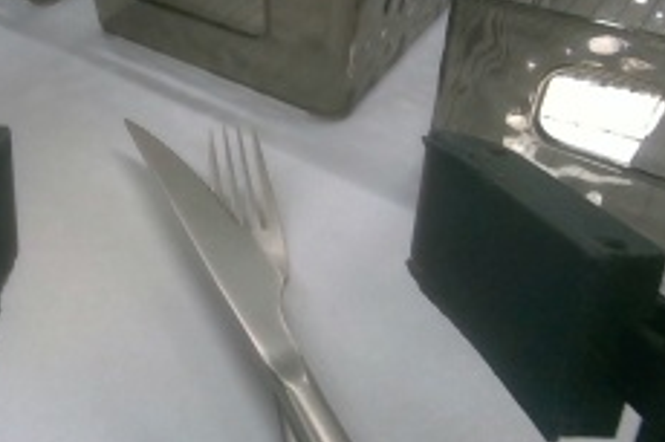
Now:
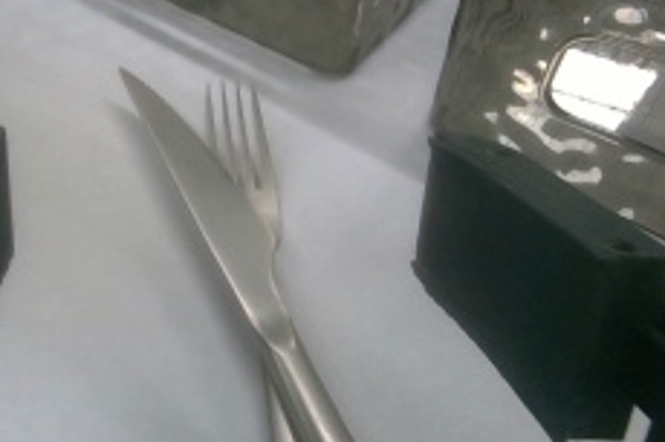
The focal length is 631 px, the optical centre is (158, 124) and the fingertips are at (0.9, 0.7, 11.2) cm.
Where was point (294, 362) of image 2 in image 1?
[306, 396]
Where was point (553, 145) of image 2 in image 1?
[549, 173]
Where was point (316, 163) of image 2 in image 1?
[319, 201]
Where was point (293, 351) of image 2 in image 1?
[305, 385]
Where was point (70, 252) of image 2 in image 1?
[82, 297]
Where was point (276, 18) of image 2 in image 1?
[272, 66]
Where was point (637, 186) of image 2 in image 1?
[635, 209]
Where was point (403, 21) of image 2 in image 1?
[395, 62]
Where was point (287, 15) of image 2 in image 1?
[283, 62]
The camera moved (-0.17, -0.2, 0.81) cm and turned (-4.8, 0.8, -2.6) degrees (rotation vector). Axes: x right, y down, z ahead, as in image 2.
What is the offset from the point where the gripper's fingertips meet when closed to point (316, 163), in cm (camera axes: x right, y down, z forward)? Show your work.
Same point in image 1: (319, 201)
Lens distortion: small
With the camera's turn undone = (319, 201) rotated by (4.8, -0.8, 2.6) degrees = (306, 155)
Parallax in x = 306 - 316 = -10 px
Pixels from centre = 306 - 158 = 148 px
Depth = (focal length × move right - pixels from centre × move ahead) / parallax = (631 × (-0.17) - 148 × 0.81) / (-10) = (-107.27 - 119.88) / (-10) = -227.15 / (-10) = 22.7 cm
Right of the camera = (x - centre x) × depth / focal length = (316 - 158) × 22.7 / 631 = 5.7 cm
Down from the camera = (y - centre y) × depth / focal length = (163 - 124) × 22.7 / 631 = 1.4 cm
From the fingertips = (right, down, depth) - fingertips = (5.7, 1.4, 22.7) - (0.9, 0.7, 11.2) = (4.8, 0.7, 11.5) cm
Would closing now pinch that exact spot? no
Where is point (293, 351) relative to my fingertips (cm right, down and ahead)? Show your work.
Same point in image 1: (305, 385)
Lens distortion: small, but the parallax is too slight for a reliable depth
Depth by eye ≈ 17.4 cm
Right of the camera = (x - centre x) × depth / focal length = (293 - 158) × 17.4 / 631 = 3.7 cm
Down from the camera = (y - centre y) × depth / focal length = (351 - 124) × 17.4 / 631 = 6.3 cm
From the fingertips = (right, down, depth) - fingertips = (3.7, 6.3, 17.4) - (0.9, 0.7, 11.2) = (2.8, 5.6, 6.2) cm
Would closing now pinch that exact spot? no
